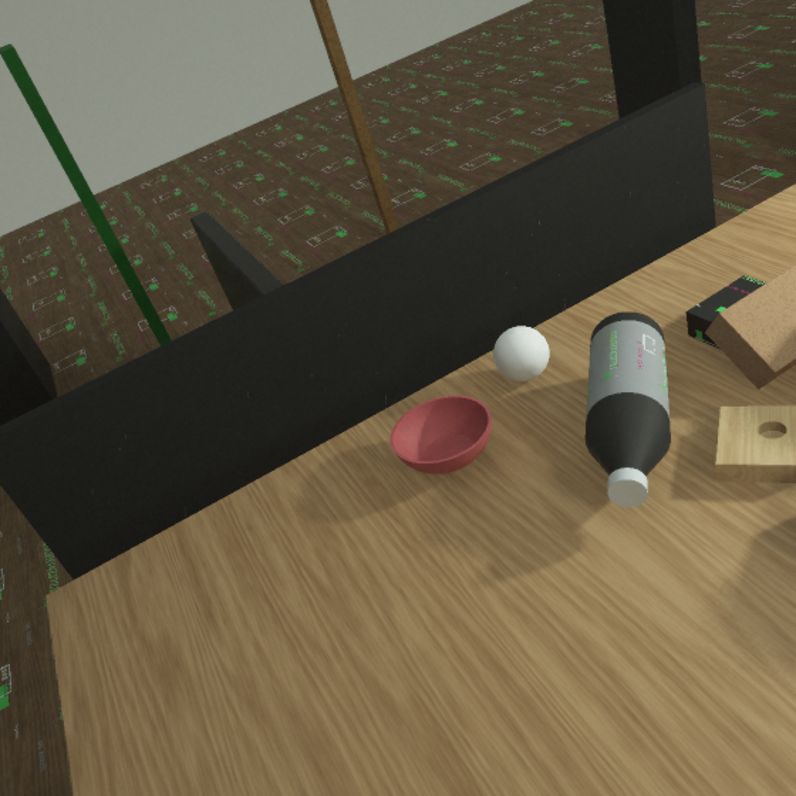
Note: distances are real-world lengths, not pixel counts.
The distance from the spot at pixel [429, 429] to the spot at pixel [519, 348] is 4.7 inches.
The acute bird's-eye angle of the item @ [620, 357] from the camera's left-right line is 77°.
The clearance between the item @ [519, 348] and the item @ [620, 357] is 1.7 inches.
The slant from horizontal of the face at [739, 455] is 0°.
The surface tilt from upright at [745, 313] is 56°.
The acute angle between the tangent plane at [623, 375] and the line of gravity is 88°.
